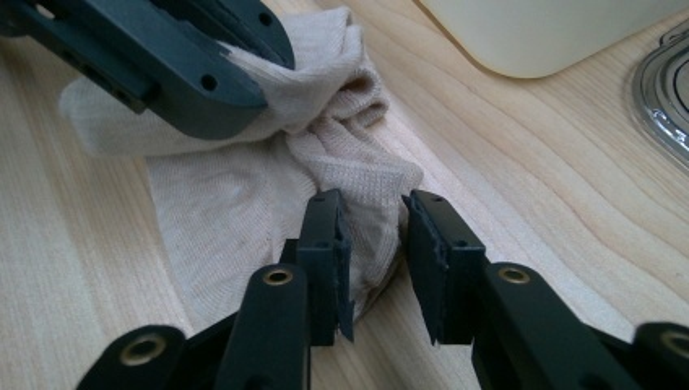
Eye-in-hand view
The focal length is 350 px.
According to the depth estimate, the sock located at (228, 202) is 0.10 metres from the camera.
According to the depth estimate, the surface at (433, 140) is 0.13 metres from the camera.
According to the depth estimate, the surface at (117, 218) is 0.12 metres from the camera.
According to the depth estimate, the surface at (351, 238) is 0.10 metres from the camera.
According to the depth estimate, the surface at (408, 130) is 0.13 metres from the camera.
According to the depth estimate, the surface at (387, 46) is 0.15 metres from the camera.
